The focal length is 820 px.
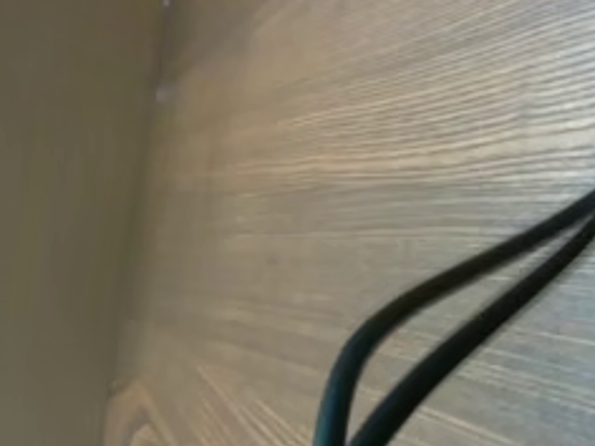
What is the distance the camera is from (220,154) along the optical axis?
0.596 m

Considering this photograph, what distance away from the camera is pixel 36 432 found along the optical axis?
82.0cm

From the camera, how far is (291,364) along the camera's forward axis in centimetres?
41.6

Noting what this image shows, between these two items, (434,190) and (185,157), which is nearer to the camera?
(434,190)

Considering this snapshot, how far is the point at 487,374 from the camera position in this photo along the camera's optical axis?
0.264m

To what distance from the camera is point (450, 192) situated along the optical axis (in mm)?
304

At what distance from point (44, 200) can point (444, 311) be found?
0.611 metres

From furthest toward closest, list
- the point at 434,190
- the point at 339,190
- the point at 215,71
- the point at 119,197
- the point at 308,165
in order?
the point at 119,197
the point at 215,71
the point at 308,165
the point at 339,190
the point at 434,190

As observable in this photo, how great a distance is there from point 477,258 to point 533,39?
0.076 metres

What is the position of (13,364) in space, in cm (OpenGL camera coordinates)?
(-28.3, -14.2, -81.0)

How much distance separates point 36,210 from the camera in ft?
2.680

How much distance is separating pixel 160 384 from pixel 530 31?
46.2cm

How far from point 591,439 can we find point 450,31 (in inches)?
6.77

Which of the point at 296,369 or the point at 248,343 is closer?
the point at 296,369

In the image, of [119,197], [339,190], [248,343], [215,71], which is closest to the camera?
[339,190]

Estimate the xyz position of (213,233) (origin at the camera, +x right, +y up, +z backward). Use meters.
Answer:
(-0.059, -0.008, -0.579)

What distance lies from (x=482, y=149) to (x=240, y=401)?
24.9cm

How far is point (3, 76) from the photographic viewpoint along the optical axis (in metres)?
0.807

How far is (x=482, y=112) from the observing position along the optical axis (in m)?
0.293

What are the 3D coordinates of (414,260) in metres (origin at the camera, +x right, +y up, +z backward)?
(0.046, -0.015, -0.318)

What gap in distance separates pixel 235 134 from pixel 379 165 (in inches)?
8.87

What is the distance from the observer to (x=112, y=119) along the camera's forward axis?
84.4cm

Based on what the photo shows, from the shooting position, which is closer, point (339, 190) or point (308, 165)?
point (339, 190)
